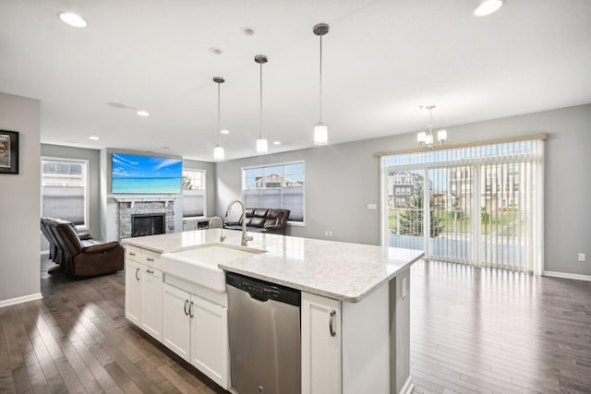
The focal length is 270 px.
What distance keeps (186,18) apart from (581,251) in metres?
6.00

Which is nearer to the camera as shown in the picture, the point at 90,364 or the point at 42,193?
the point at 90,364

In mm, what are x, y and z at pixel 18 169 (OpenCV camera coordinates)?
(-3532, -353, 3418)

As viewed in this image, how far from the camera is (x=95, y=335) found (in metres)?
2.63

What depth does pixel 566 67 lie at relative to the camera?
2.87 metres

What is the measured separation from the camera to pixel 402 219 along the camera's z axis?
5.88m

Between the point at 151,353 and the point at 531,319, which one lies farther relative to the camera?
the point at 531,319

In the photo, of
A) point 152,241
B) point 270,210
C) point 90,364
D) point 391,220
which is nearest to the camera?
point 90,364

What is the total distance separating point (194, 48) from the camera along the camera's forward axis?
7.93ft

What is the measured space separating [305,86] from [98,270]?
15.0ft

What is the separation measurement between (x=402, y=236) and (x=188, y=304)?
4.96m

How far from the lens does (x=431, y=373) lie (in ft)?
6.73

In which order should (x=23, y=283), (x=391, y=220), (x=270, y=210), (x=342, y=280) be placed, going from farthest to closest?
(x=270, y=210)
(x=391, y=220)
(x=23, y=283)
(x=342, y=280)

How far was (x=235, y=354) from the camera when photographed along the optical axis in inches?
67.9

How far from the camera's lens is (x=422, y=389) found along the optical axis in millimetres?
1890

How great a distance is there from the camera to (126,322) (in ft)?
9.60

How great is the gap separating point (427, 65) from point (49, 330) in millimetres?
4721

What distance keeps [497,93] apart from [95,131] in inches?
276

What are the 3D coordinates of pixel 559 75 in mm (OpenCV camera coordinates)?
(2995, -1385, 3051)

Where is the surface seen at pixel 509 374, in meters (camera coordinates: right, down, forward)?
(1.61, 1.34, 2.02)

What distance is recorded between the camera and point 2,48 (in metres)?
2.38

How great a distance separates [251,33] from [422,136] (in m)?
3.26

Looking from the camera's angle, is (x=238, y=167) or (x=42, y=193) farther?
(x=238, y=167)
